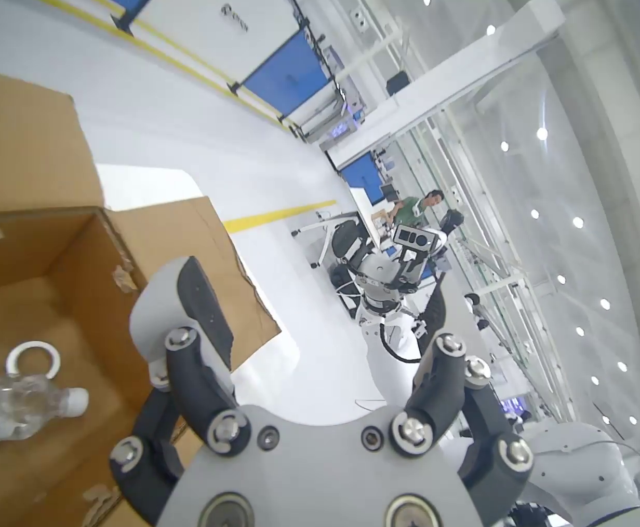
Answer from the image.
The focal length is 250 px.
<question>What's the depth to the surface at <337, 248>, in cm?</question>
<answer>Roughly 35.2 cm.</answer>
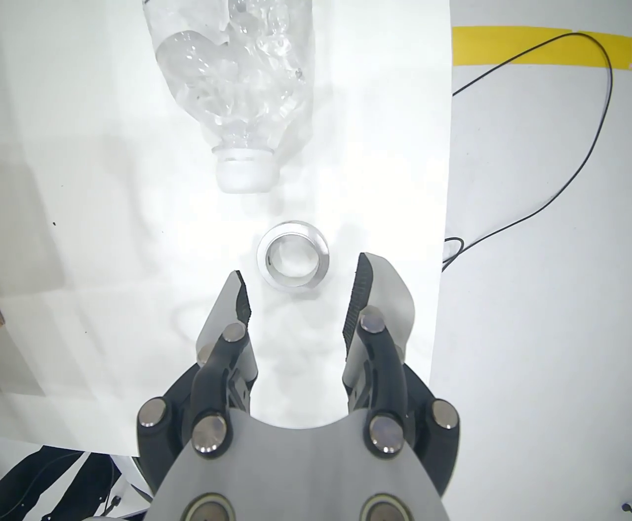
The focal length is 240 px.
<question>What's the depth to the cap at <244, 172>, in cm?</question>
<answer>Roughly 11.6 cm.</answer>
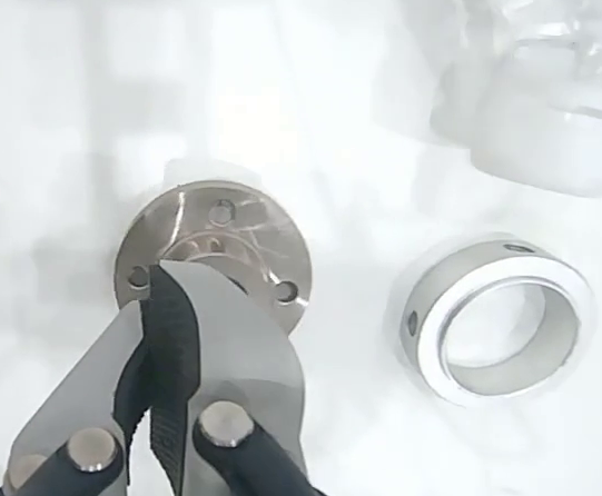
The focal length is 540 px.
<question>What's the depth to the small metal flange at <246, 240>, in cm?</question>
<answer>Roughly 15.5 cm.</answer>
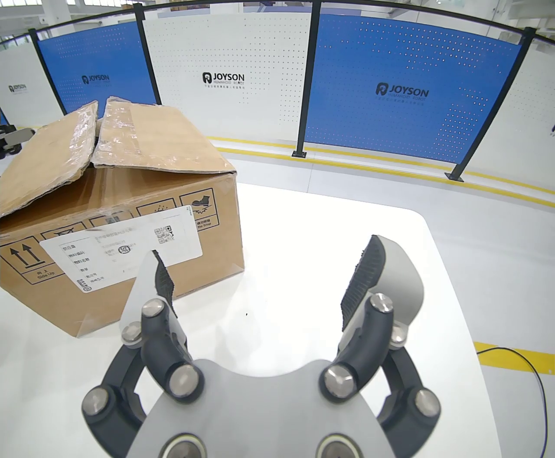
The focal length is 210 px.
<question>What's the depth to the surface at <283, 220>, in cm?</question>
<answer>Roughly 40.3 cm.</answer>
